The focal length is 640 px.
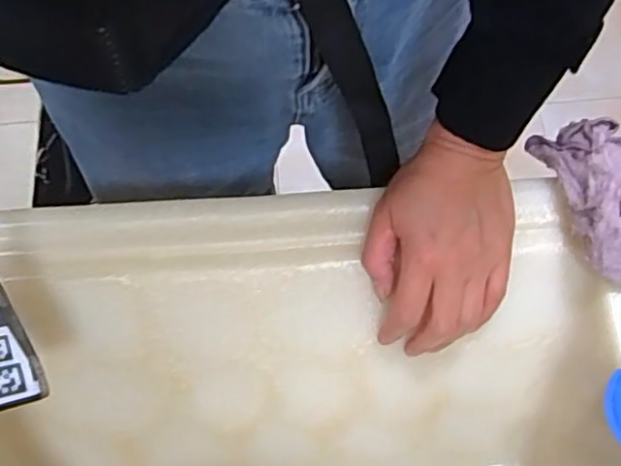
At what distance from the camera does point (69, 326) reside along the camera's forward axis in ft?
1.484

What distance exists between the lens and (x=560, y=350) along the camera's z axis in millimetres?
452

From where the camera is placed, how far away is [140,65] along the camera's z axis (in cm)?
36.9

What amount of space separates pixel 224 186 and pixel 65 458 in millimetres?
280

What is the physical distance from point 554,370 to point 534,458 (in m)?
0.078

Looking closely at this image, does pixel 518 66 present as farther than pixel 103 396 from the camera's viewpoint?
No

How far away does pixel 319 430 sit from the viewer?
0.482m

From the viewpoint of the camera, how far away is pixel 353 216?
45.2 centimetres

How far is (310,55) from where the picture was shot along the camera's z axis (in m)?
0.438

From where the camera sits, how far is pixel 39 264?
0.446 meters

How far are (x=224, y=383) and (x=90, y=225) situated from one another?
143mm

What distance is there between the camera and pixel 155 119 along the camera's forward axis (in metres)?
0.531

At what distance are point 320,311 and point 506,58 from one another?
7.95 inches

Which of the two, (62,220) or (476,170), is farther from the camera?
(62,220)

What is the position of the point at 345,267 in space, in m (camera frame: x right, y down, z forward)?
(0.025, 0.025, 0.442)

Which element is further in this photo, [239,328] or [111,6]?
[239,328]

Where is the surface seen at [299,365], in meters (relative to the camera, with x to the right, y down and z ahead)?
(-0.008, 0.098, 0.462)

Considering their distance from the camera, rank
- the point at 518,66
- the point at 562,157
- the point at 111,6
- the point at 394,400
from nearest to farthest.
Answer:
the point at 111,6, the point at 518,66, the point at 562,157, the point at 394,400

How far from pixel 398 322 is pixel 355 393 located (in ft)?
0.284

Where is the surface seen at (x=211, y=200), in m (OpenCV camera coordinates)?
(-0.066, -0.020, 0.455)

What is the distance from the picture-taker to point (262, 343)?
18.02 inches

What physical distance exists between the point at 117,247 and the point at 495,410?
0.304 metres

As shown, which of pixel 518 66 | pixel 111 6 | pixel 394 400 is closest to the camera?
pixel 111 6
